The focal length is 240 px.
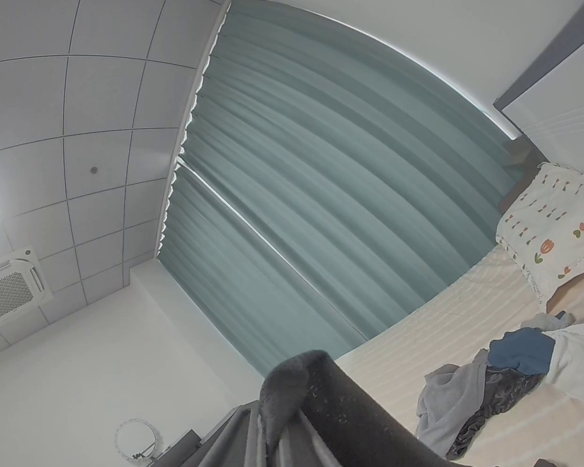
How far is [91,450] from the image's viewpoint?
1.397 meters

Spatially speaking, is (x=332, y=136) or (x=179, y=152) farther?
(x=179, y=152)

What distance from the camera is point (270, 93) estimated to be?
177.2 centimetres

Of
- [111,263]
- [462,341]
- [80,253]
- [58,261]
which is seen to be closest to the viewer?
[462,341]

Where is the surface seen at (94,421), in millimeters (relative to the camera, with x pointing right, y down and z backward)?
(-2208, 2042, -1638)

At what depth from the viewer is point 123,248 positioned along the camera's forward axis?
8.569ft

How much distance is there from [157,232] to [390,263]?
285.6 cm

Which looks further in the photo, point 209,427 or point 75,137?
point 209,427

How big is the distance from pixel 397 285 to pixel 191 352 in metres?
2.524

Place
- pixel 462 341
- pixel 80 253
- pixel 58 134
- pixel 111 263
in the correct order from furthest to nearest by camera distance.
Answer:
pixel 111 263 > pixel 80 253 > pixel 58 134 > pixel 462 341

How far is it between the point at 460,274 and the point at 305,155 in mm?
1332

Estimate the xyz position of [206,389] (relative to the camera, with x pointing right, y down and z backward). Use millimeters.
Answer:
(-1064, 1957, -2547)

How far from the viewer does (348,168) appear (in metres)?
1.650

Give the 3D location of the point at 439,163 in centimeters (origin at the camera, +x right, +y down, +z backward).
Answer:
(88.2, -44.2, -136.3)

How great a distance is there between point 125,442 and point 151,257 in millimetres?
2520

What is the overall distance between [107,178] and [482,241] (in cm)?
298.1

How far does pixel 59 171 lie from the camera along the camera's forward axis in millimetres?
1428

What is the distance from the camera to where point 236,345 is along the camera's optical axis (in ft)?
9.391

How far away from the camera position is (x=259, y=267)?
2.290m

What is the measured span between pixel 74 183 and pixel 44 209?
1.146 feet

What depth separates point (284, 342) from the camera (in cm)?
239.6

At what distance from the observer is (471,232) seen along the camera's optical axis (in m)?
1.350

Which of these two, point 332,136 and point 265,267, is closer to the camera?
point 332,136
